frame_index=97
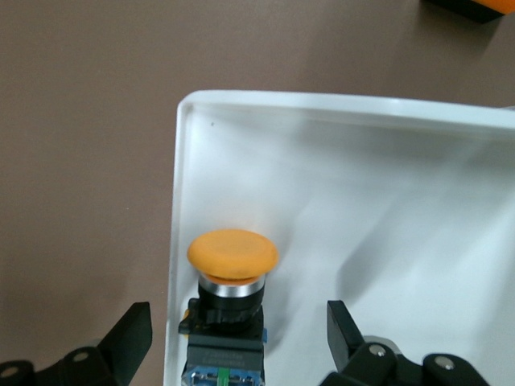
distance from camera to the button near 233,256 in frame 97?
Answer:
The camera sees the button near 233,256 in frame 97 at a depth of 13.1 cm.
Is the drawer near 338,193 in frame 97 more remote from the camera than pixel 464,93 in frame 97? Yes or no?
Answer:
no
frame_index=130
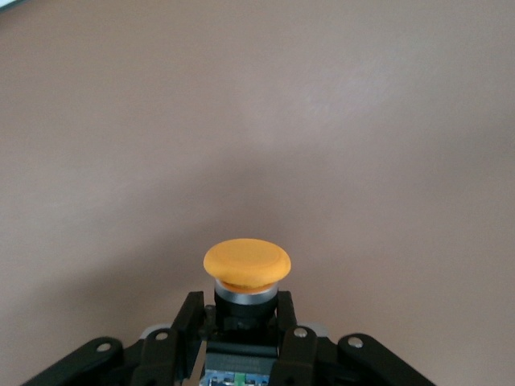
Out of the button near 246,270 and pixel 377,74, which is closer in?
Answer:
Depth-wise, of the button near 246,270 and pixel 377,74, the nearer is the button near 246,270.
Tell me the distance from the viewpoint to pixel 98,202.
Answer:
The distance between the lens and pixel 98,202 is 44.6 cm.
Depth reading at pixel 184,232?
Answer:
Relative to the camera, pixel 184,232 sits at a depth of 44.5 cm.
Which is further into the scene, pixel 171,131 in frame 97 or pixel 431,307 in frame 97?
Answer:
Of pixel 171,131 in frame 97 and pixel 431,307 in frame 97, the more remote from the camera is pixel 171,131 in frame 97.
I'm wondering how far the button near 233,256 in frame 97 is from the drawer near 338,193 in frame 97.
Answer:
The distance from the drawer near 338,193 in frame 97 to the button near 233,256 in frame 97 is 5.7 cm.
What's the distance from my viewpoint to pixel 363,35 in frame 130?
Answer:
The z-distance from the camera to pixel 363,35 in frame 130 is 37.7 cm.
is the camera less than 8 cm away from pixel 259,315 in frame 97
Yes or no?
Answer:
no
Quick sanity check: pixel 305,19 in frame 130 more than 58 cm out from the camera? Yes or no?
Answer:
no
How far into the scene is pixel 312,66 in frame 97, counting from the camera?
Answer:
From where the picture was taken, pixel 312,66 in frame 97 is about 33.7 cm away.
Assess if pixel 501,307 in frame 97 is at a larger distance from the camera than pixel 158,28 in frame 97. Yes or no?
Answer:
no
